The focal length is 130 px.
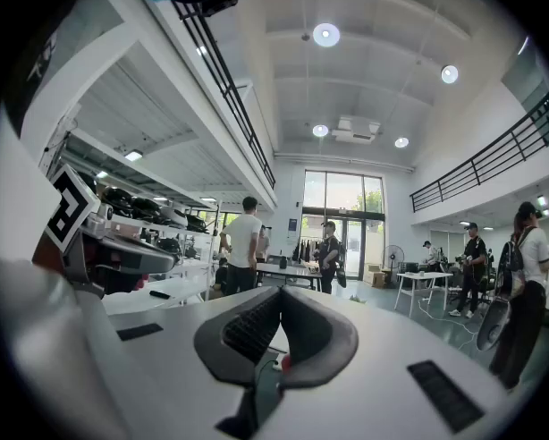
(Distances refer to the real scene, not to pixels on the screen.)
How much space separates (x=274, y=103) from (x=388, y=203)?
5804 mm

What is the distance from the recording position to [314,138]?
512.2 centimetres

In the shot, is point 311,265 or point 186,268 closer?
point 186,268

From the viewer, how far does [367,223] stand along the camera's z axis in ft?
15.851

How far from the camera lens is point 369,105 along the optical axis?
309.0 cm

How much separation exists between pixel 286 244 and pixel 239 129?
3999 millimetres

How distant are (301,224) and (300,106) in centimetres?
434.1

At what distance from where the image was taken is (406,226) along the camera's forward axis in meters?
4.094

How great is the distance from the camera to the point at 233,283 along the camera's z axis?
175.5 cm

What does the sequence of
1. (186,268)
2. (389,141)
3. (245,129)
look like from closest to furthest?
(186,268)
(245,129)
(389,141)

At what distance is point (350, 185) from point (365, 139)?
6.467 feet

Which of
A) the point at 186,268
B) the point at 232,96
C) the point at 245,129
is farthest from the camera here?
the point at 245,129

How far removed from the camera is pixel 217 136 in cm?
163.1

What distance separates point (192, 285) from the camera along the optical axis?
1.806 m

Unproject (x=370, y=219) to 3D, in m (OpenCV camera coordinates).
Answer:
(3.936, -0.010, 4.805)

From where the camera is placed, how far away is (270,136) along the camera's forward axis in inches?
180.88

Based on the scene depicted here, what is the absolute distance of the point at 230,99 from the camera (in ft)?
6.695

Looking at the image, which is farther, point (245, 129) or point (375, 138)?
point (375, 138)

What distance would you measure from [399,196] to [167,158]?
7972 mm

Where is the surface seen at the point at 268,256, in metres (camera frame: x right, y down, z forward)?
(-0.214, 1.306, 4.784)

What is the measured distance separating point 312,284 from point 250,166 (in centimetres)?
264.8

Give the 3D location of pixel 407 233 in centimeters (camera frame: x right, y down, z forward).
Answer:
(530.9, 57.9, 402.1)

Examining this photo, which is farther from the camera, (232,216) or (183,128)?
(232,216)
